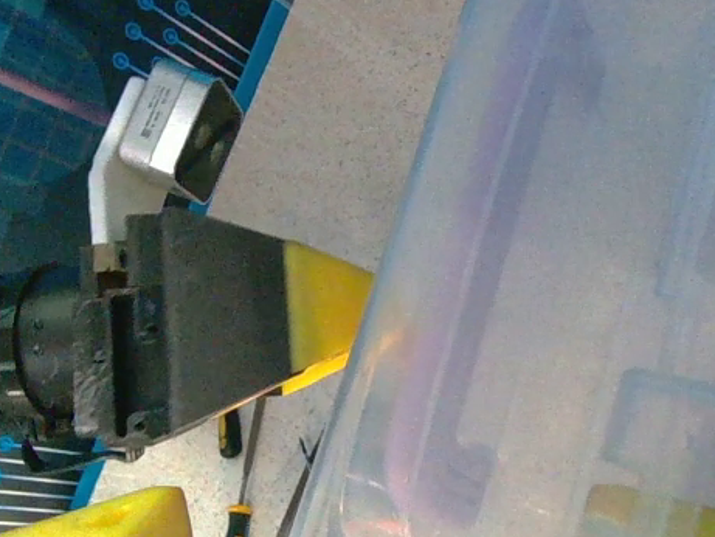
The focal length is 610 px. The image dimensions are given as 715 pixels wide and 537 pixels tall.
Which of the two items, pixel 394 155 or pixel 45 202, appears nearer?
pixel 394 155

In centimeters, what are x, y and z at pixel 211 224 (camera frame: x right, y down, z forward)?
(-3.8, -1.2, 16.2)

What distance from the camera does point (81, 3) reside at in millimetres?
664

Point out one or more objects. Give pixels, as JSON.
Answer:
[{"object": "lid", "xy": [624, 222]}]

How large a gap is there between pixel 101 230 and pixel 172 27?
0.594 metres

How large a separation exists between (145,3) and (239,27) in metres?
0.118

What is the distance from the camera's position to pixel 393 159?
48.4 centimetres

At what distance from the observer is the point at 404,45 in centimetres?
52.7

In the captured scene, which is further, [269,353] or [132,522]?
[269,353]

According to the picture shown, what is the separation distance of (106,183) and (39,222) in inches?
20.86

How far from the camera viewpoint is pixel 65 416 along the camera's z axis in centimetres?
21.7

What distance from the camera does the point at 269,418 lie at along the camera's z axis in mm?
486

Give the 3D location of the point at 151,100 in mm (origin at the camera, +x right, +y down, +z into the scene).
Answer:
(-72, -59, 217)

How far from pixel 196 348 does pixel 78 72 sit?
2.046 feet

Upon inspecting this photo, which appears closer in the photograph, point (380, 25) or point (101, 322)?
point (101, 322)

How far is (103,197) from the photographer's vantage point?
0.212 metres

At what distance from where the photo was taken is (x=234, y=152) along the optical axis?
70.1 centimetres

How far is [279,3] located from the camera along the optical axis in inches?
30.68
